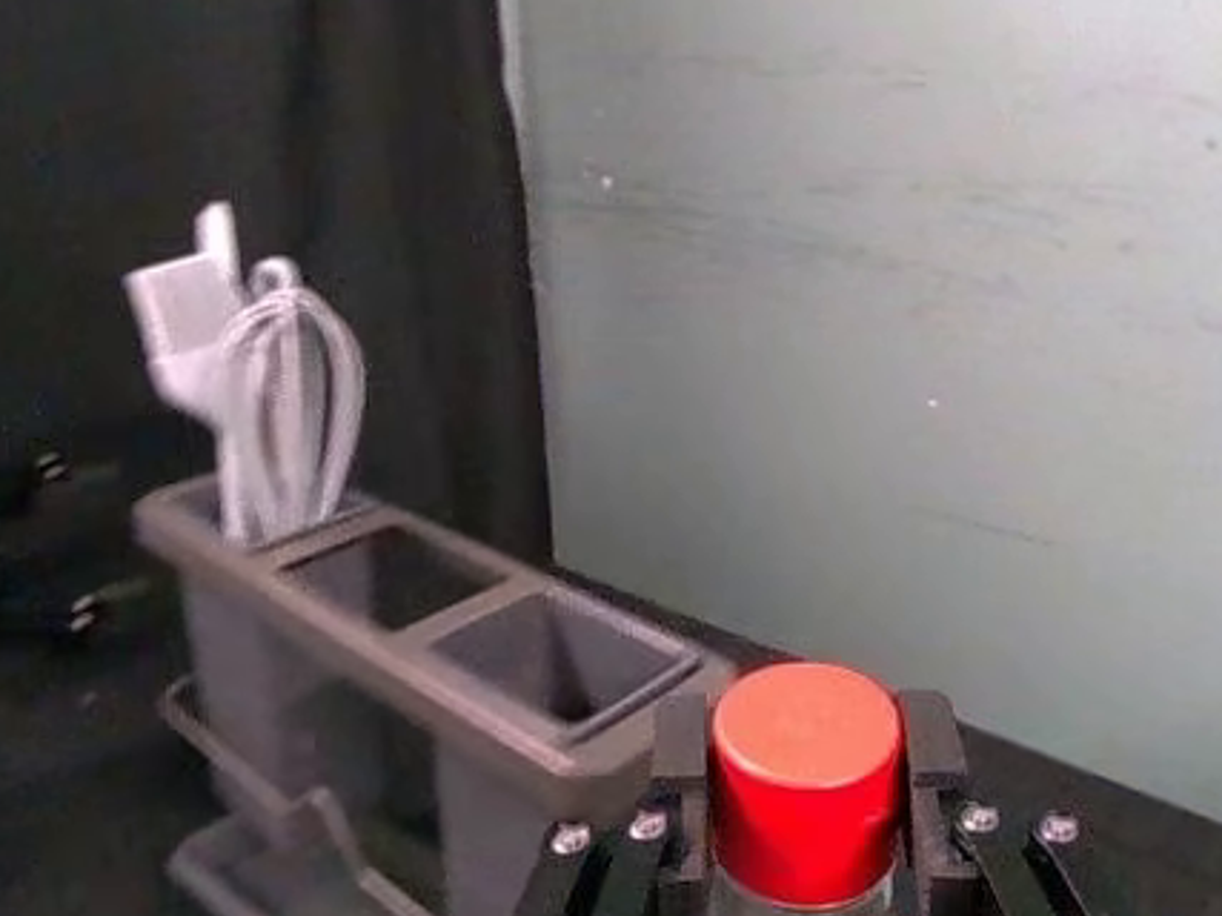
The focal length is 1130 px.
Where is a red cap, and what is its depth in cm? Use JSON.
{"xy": [808, 759], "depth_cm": 14.3}
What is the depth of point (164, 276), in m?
0.379
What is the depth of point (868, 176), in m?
0.848
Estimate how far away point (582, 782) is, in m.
0.261
